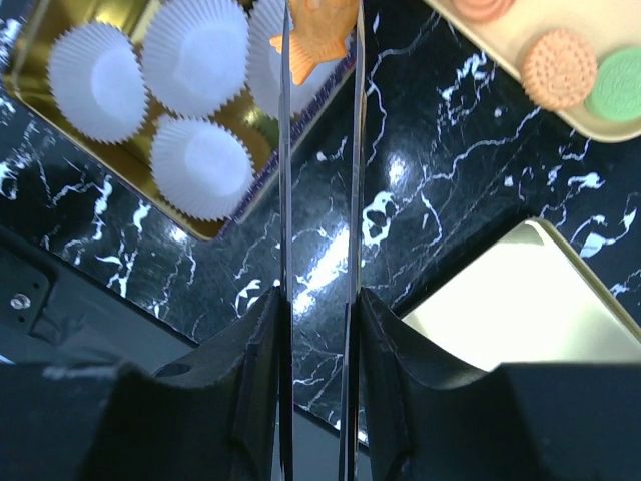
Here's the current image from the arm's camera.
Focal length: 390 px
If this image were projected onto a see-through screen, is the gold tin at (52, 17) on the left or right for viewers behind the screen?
Right
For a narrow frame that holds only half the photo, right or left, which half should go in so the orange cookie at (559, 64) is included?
Right
